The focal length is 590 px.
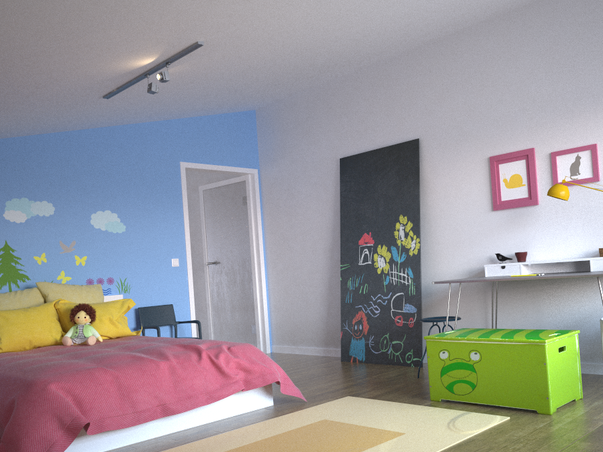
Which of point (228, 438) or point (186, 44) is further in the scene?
point (186, 44)

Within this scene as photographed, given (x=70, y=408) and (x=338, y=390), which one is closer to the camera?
(x=70, y=408)

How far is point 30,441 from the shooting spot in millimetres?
2820

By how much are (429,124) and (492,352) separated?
2457 millimetres

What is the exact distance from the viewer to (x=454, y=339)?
3594 millimetres

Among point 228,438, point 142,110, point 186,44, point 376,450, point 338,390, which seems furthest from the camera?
point 142,110

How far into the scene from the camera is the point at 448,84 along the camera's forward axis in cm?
512

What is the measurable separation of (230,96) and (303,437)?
3513 mm

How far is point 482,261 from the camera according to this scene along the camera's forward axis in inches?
191

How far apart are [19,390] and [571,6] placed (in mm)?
4427

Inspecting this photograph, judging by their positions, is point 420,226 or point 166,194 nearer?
point 420,226

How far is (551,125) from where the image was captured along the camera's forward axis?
446cm

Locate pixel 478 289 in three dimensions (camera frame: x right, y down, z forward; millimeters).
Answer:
(1481, 528, 4869)

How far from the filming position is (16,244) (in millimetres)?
4996

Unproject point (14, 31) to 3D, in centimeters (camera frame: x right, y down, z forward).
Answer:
(-123, -83, 263)

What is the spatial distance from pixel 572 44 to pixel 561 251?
1.52 meters

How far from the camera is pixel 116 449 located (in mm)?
3160

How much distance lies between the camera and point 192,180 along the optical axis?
7.93 metres

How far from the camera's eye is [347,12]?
11.8 feet

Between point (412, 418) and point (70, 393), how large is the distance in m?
1.87

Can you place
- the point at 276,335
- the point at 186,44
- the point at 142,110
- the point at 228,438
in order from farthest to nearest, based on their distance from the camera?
the point at 276,335 → the point at 142,110 → the point at 186,44 → the point at 228,438

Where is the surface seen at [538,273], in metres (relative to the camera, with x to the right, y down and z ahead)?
(1.82, 0.36, 4.49)

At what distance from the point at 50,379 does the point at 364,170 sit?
354cm
